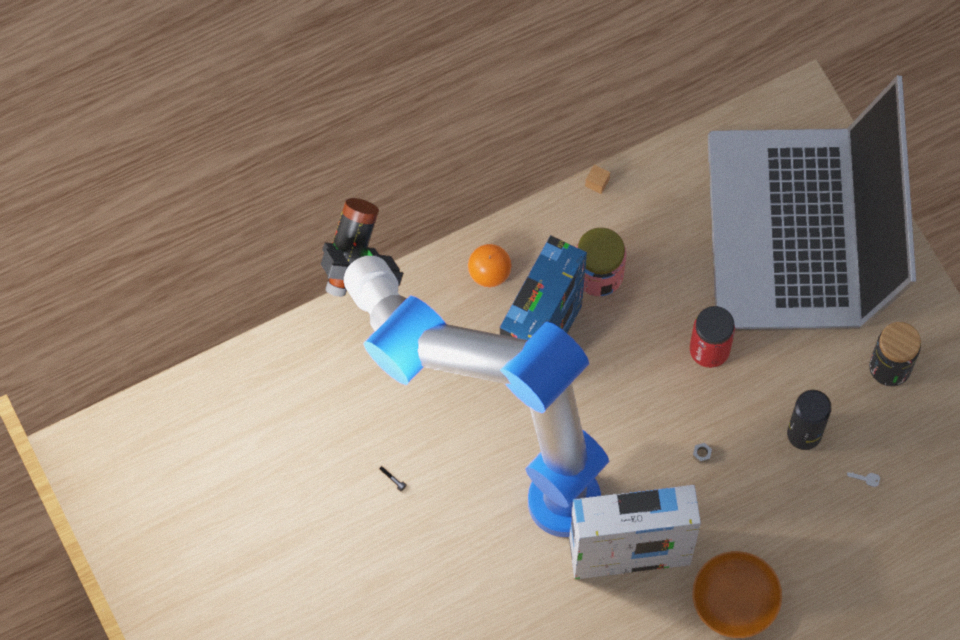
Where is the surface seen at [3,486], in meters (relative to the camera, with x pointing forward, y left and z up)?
(5.120, 0.817, -0.286)

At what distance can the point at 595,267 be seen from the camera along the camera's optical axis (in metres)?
4.44

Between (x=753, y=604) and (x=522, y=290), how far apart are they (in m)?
0.57

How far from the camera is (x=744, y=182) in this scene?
4590mm

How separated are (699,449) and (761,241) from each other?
1.131 feet

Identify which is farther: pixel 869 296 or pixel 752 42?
pixel 752 42

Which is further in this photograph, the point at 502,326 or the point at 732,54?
the point at 732,54

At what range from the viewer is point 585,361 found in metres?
3.95

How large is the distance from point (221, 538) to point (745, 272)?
0.89m

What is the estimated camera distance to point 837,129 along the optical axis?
4621mm

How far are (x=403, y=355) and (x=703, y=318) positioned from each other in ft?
2.00

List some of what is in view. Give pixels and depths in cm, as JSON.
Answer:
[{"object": "jar", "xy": [895, 354], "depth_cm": 437.7}]

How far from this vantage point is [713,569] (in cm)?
437.5

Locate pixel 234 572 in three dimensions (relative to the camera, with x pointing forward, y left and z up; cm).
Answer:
(439.1, 36.1, -37.1)

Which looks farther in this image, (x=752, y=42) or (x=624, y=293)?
(x=752, y=42)

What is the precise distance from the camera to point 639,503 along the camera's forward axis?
13.767 ft

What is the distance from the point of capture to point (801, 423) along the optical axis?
4.35 metres

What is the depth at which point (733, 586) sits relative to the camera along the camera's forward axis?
172.40 inches
